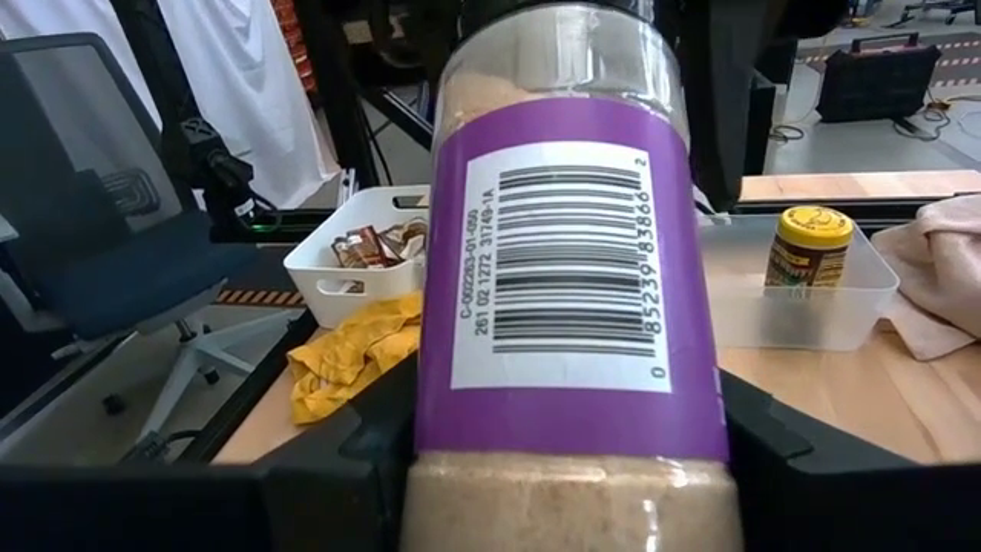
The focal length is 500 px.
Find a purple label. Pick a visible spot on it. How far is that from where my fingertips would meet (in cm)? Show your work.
Where the fingertips would meet: at (536, 360), depth: about 10.9 cm
Purple label: at (567, 365), depth: about 5.4 cm
Forward = object depth - fingertip depth = 5.4 - 10.9 = -5.5 cm
Right of the fingertips: about -0.2 cm
Down from the fingertips: about -0.9 cm
Straight-line distance = sqrt(forward^2 + right^2 + down^2) = sqrt((-5.5)^2 + (-0.2)^2 + (-0.9)^2) = 5.6 cm
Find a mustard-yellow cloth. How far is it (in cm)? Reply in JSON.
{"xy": [345, 359], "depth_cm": 41.7}
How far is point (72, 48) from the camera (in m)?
1.55
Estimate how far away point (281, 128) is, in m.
3.10
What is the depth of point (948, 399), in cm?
35.6
